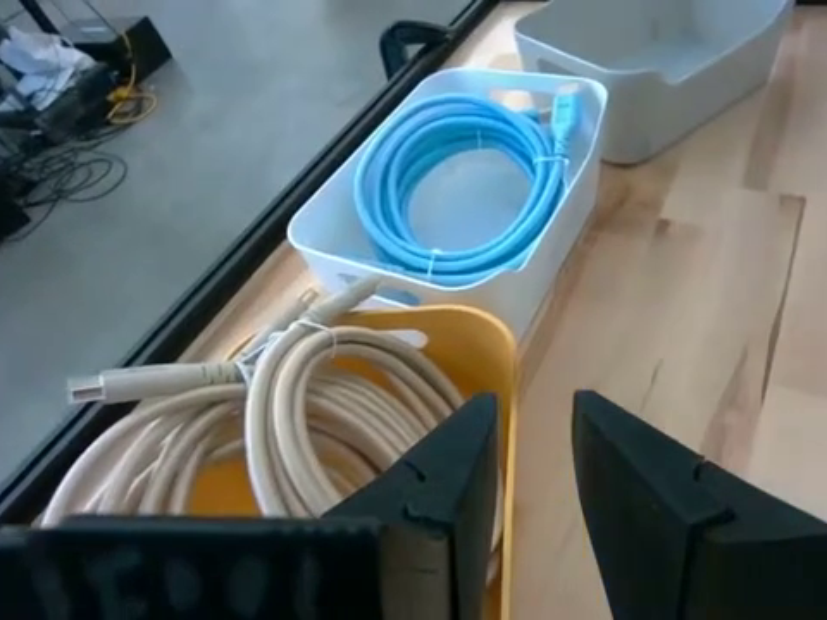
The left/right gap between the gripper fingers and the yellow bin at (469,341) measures 1.4 cm left.
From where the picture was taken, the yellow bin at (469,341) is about 27.1 cm away.
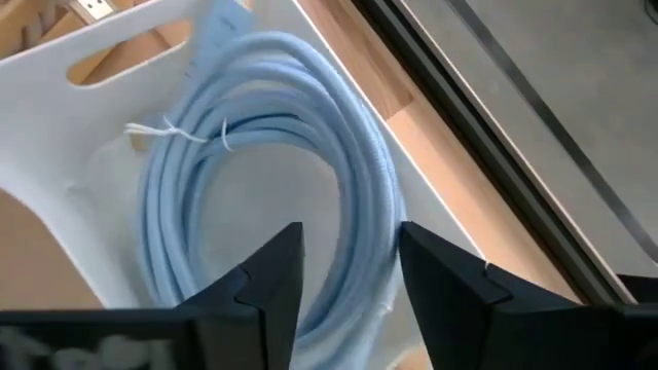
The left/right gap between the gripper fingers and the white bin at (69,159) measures 14.6 cm left.
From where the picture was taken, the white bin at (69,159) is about 17.3 cm away.
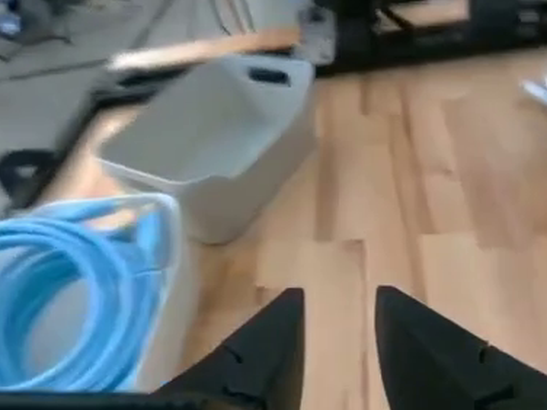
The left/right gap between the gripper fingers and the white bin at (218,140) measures 9.5 cm left.
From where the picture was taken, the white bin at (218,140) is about 53.2 cm away.
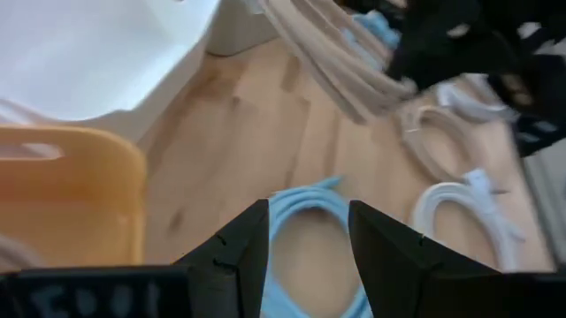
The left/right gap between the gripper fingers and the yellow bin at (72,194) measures 16.4 cm left.
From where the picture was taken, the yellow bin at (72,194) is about 20.4 cm away.
